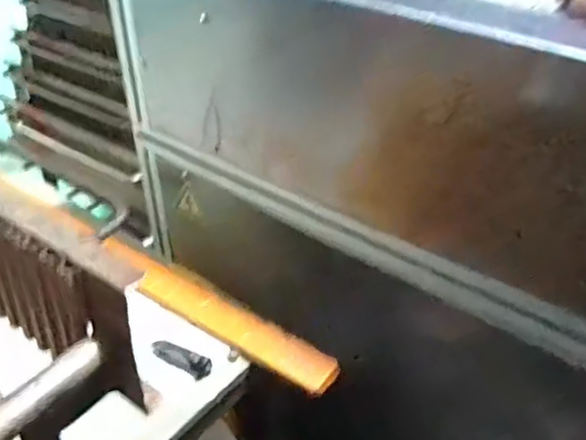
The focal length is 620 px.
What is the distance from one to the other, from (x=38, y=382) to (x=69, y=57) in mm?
794

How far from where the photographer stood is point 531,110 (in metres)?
0.374

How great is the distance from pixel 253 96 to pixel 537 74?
0.233 m

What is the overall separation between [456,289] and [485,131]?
11.9 centimetres

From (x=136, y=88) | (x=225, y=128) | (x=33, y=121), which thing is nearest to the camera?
(x=225, y=128)

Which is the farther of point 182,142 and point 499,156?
point 182,142

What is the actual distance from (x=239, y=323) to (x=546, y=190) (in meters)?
0.253

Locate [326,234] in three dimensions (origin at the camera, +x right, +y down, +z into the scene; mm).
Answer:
(28, 12, 513)

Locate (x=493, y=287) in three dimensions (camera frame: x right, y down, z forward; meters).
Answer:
(0.141, 0.047, 0.435)

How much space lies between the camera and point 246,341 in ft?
1.603

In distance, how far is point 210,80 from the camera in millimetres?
521

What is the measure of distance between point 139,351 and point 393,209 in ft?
0.748

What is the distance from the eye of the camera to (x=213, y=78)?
20.44 inches

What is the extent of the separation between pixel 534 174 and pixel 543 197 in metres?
0.015

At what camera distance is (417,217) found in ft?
1.514

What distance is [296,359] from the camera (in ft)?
1.541

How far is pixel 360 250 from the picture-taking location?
49.6 cm

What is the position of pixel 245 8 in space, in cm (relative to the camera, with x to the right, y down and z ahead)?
(-3.7, -16.4, 48.0)

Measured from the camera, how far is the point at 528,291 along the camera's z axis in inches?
16.43

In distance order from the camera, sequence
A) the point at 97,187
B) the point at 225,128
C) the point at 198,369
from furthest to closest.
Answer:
the point at 97,187, the point at 225,128, the point at 198,369

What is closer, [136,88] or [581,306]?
[581,306]

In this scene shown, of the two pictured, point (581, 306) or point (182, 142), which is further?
point (182, 142)

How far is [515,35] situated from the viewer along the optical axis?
34.5 cm
